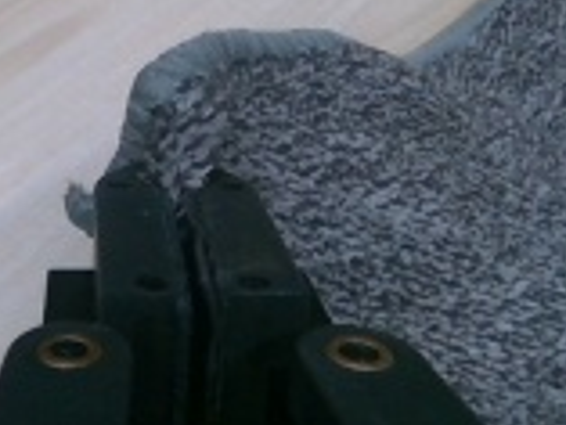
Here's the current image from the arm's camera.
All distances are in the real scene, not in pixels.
**how far between the point at x=499, y=325 and the point at x=9, y=27**
Just about 6.1 in.

**Distance of the point at x=182, y=156 from the lens?**
Around 6.1 in.

**Is the point at x=27, y=365 in excess of 5 in from the lens?**
no

**What is the depth value of the point at x=138, y=261?**
3.5 in, roughly.

**depth from camera for the point at x=174, y=163**
The depth is 6.1 in.

